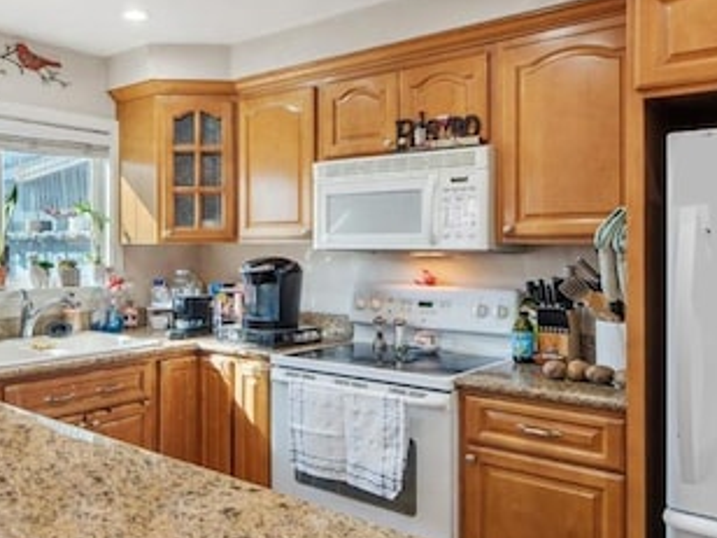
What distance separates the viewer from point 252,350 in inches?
121

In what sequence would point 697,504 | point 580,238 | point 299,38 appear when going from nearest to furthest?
1. point 697,504
2. point 580,238
3. point 299,38

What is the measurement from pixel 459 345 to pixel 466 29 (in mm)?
1343

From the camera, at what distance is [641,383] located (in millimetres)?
1989

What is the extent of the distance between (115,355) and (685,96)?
2.38 m

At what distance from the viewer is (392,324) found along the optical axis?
3277 mm

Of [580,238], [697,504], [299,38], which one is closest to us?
[697,504]

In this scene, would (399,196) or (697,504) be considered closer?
(697,504)

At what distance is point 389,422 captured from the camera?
8.28 ft

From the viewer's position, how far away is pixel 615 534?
2120mm

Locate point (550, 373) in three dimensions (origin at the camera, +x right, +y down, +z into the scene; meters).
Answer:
(0.66, 0.36, 2.44)

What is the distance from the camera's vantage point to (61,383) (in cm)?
277

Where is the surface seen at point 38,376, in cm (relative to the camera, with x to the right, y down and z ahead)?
(-129, 43, 269)

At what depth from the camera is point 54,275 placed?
11.6 feet

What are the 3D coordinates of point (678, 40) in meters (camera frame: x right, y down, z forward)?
(0.85, -0.61, 1.87)

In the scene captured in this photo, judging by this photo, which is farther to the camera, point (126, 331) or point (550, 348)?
point (126, 331)

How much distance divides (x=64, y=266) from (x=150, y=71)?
1.13 m

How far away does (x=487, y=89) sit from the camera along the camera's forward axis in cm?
274

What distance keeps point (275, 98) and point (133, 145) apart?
2.89ft

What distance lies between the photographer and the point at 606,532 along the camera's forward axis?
7.01ft

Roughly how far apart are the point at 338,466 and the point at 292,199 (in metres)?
1.31

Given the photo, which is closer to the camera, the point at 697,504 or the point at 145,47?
the point at 697,504

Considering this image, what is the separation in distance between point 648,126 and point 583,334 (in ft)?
3.08
